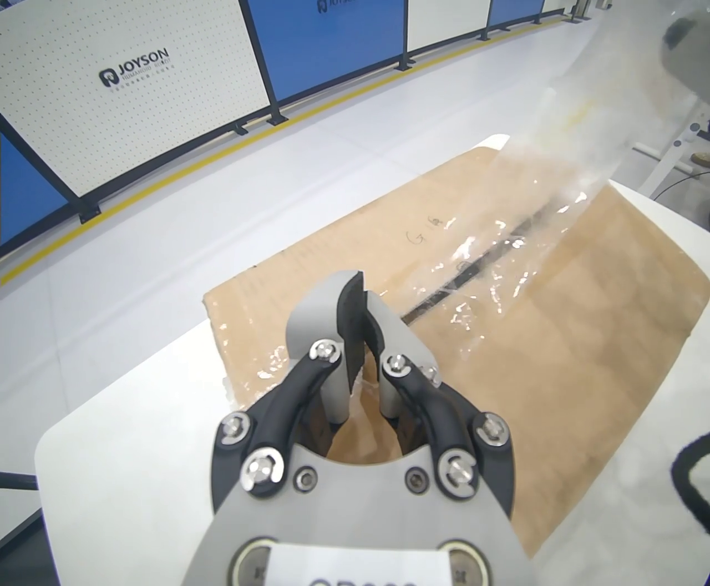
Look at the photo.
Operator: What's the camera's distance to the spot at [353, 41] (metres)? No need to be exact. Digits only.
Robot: 2.07
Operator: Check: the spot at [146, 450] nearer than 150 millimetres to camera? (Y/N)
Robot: N.
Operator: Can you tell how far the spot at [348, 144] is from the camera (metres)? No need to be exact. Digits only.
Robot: 1.79
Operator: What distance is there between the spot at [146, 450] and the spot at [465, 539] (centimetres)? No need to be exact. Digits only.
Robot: 38
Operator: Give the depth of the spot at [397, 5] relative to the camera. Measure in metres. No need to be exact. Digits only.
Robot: 2.10
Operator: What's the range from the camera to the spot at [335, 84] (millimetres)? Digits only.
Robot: 2214
